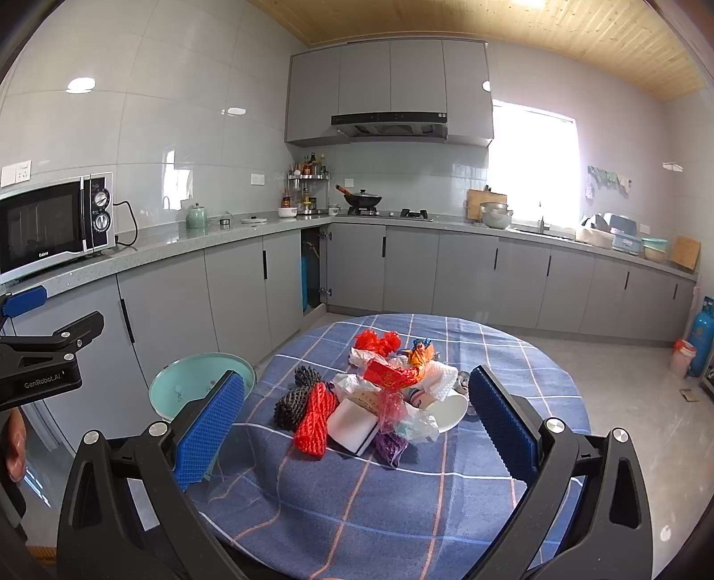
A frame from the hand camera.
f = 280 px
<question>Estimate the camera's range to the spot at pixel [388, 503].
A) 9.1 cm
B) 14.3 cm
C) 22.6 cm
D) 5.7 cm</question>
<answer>C</answer>
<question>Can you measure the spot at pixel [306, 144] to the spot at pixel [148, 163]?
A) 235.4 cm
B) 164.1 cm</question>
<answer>B</answer>
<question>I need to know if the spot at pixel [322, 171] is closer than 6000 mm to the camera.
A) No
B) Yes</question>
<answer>B</answer>
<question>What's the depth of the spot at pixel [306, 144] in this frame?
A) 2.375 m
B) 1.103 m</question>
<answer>A</answer>
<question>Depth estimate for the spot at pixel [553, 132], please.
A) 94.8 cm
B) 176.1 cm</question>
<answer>B</answer>
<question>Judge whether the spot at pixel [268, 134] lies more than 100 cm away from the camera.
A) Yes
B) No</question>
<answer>A</answer>
